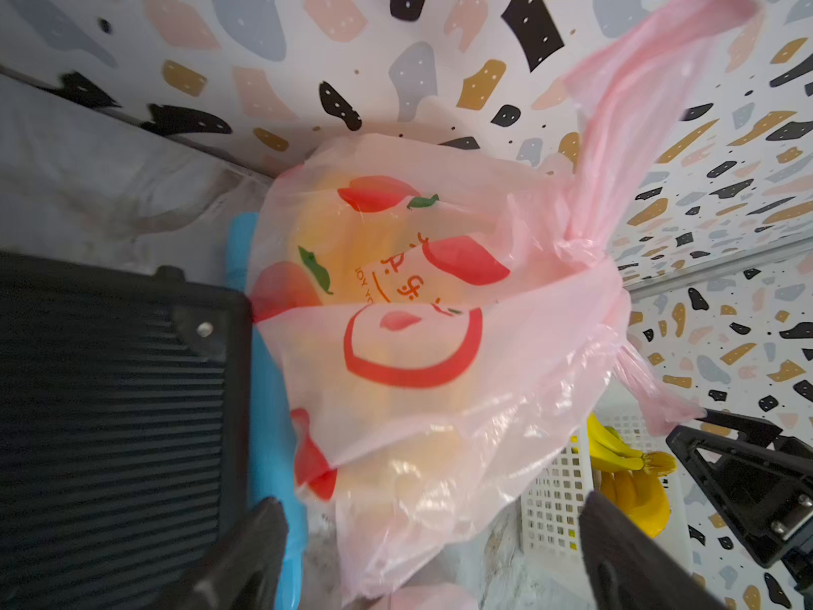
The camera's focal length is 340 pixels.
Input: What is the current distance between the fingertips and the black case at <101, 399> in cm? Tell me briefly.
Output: From the end effector fingertips to the black case at <101, 399> it is 13.5 cm.
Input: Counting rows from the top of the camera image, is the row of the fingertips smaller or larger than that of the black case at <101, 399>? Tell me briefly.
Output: The row number is larger for the fingertips.
